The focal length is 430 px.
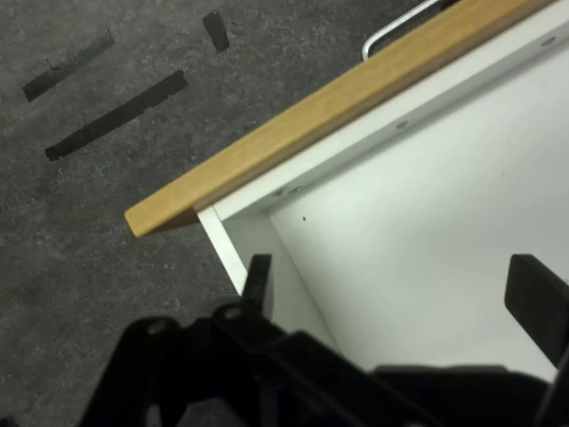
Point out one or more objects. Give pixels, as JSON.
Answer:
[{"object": "metal handle", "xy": [395, 23]}]

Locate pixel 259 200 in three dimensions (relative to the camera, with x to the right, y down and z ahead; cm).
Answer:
(-1.6, -0.9, 28.7)

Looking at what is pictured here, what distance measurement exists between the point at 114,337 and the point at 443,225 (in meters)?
1.211

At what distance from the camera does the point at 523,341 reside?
33.4cm

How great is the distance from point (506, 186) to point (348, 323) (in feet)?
0.557

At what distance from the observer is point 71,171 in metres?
1.284

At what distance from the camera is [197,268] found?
3.967 feet

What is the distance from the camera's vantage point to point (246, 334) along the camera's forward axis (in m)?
0.107

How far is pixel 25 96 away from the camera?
130.3 centimetres

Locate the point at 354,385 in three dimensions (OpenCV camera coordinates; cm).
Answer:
(1.3, 3.3, 8.2)

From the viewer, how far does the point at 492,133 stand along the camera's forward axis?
32.5cm

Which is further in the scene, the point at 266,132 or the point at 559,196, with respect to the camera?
the point at 559,196

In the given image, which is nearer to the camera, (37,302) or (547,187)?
(547,187)

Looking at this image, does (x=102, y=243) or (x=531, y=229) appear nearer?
(x=531, y=229)

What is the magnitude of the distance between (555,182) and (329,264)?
185mm

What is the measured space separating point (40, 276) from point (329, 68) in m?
1.047

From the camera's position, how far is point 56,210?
131.1 centimetres

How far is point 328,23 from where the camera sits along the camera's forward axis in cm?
103.2
